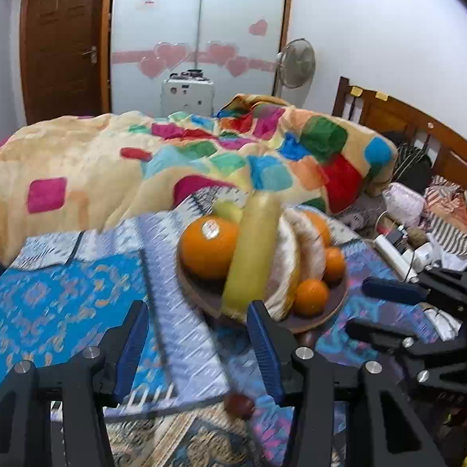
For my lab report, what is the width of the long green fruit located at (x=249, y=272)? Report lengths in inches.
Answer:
1.3 inches
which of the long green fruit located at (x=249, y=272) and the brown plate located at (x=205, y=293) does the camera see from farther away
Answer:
the brown plate
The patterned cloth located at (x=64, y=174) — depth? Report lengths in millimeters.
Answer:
451 millimeters
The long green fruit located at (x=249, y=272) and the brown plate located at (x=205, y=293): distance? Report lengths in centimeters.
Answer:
5.7 centimeters
